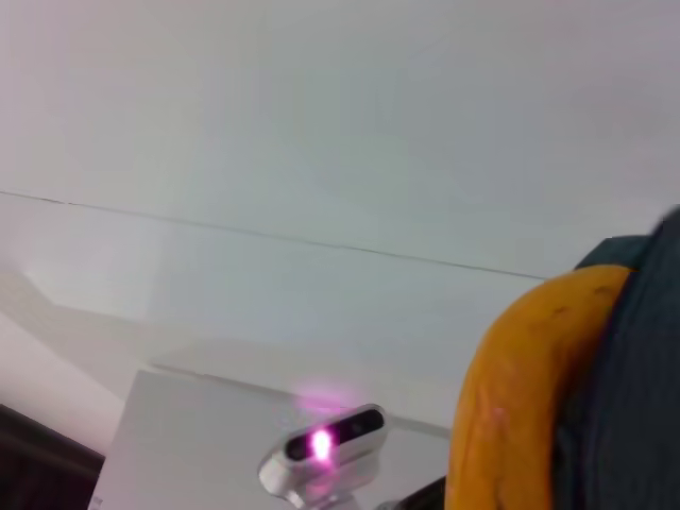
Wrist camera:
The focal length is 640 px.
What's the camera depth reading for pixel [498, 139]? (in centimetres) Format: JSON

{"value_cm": 45.4}

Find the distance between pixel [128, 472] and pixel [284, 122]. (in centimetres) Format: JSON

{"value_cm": 93.9}

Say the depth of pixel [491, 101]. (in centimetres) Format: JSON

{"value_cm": 42.5}

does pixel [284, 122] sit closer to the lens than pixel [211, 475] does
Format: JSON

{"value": true}

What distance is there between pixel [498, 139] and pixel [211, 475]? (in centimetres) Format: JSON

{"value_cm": 93.9}

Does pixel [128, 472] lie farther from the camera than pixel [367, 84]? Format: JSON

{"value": true}

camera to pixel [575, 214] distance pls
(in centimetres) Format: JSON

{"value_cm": 50.6}

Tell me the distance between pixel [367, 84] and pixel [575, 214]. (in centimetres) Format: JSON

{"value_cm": 19.7}

